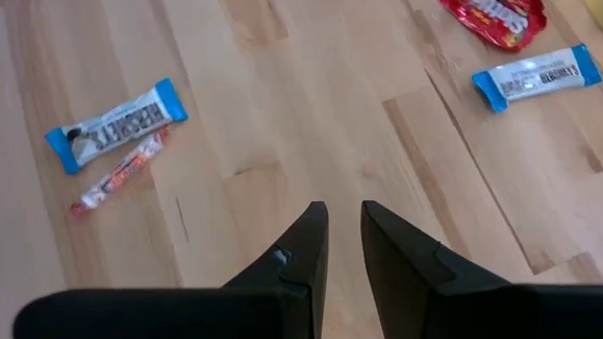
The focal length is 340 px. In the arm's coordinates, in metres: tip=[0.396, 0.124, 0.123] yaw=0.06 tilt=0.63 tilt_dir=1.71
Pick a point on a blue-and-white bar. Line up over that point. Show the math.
Blue-and-white bar: at (117, 124)
Where the gripper would land: (345, 238)
Error right in the image ≈ -0.160 m
Error up in the image ≈ 0.078 m
Image right, in the arm's axes = (cos(yaw), sin(yaw)) = (cos(0.06), sin(0.06)) = (0.998, 0.060)
Image up, in the arm's axes = (-sin(yaw), cos(yaw)) = (-0.060, 0.998)
Move = error right × image right + error up × image up = -0.160 × (0.998, 0.060) + 0.078 × (-0.060, 0.998) = (-0.164, 0.068) m
Target = tip + move = (0.396, 0.124) + (-0.164, 0.068) = (0.232, 0.192) m
Distance to move = √((-0.164)² + 0.068²) = 0.178 m
Lined up to begin with (within 0.02 m)? 0.178 ≥ 0.02, so no
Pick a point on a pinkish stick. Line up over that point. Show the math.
Pinkish stick: at (120, 169)
Where the gripper would land: (345, 238)
Error right in the image ≈ -0.155 m
Error up in the image ≈ 0.045 m
Image right, in the arm's axes = (cos(yaw), sin(yaw)) = (cos(0.06), sin(0.06)) = (0.998, 0.060)
Image up, in the arm's axes = (-sin(yaw), cos(yaw)) = (-0.060, 0.998)
Move = error right × image right + error up × image up = -0.155 × (0.998, 0.060) + 0.045 × (-0.060, 0.998) = (-0.157, 0.036) m
Target = tip + move = (0.396, 0.124) + (-0.157, 0.036) = (0.239, 0.160) m
Distance to move = √((-0.157)² + 0.036²) = 0.161 m
Lined up to begin with (within 0.02 m)? 0.161 ≥ 0.02, so no
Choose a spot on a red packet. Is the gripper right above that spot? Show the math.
Red packet: at (493, 5)
Where the gripper would land: (345, 238)
Error right in the image ≈ 0.123 m
Error up in the image ≈ 0.182 m
Image right, in the arm's axes = (cos(yaw), sin(yaw)) = (cos(0.06), sin(0.06)) = (0.998, 0.060)
Image up, in the arm's axes = (-sin(yaw), cos(yaw)) = (-0.060, 0.998)
Move = error right × image right + error up × image up = 0.123 × (0.998, 0.060) + 0.182 × (-0.060, 0.998) = (0.112, 0.189) m
Target = tip + move = (0.396, 0.124) + (0.112, 0.189) = (0.508, 0.313) m
Distance to move = √(0.112² + 0.189²) = 0.220 m
Lined up (within 0.02 m)? 0.220 ≥ 0.02, so no
